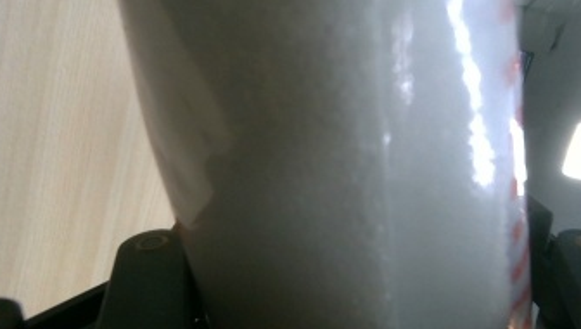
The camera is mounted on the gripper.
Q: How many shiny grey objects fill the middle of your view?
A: There is one shiny grey object in the middle.
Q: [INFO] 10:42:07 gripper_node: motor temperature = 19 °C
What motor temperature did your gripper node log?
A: 19 °C
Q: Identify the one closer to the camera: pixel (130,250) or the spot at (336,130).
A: the spot at (336,130)
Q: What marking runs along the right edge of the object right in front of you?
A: Red or orange diagonal stripes
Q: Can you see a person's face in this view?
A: No, no face is visible.
